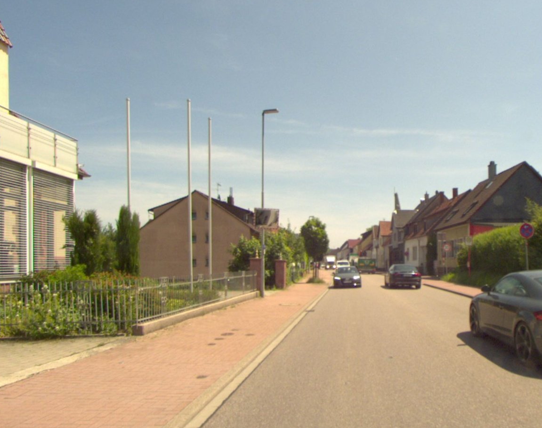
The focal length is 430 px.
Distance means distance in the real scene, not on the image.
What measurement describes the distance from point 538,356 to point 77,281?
30.2ft

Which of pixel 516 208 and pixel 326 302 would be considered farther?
pixel 516 208

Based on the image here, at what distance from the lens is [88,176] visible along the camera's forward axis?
70.7 feet

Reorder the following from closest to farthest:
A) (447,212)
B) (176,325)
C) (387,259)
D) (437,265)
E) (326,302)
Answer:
1. (176,325)
2. (326,302)
3. (437,265)
4. (447,212)
5. (387,259)

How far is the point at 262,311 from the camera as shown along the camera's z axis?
1413cm

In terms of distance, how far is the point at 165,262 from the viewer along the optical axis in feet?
176

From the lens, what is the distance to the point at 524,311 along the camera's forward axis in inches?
216

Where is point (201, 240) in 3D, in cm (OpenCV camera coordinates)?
(-751, 335, 5315)

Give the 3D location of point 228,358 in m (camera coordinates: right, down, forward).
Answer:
(-0.68, 2.53, 7.53)

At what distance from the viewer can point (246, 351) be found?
8127 mm

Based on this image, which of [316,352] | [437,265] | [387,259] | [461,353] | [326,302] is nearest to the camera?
[461,353]

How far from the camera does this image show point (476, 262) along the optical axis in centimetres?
2511

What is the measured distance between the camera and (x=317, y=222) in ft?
110

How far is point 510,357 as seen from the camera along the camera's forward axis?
20.9 feet

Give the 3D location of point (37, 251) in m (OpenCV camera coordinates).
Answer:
(-6.46, 1.17, 13.84)

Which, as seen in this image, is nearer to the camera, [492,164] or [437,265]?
[492,164]

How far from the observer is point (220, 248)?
173 ft

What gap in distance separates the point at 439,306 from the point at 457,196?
37.5 meters

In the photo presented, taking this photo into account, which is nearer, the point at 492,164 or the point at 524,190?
the point at 524,190

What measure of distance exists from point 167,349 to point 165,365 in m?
1.27

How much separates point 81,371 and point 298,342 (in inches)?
157

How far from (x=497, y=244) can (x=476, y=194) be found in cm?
1900

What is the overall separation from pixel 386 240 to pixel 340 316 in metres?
63.0
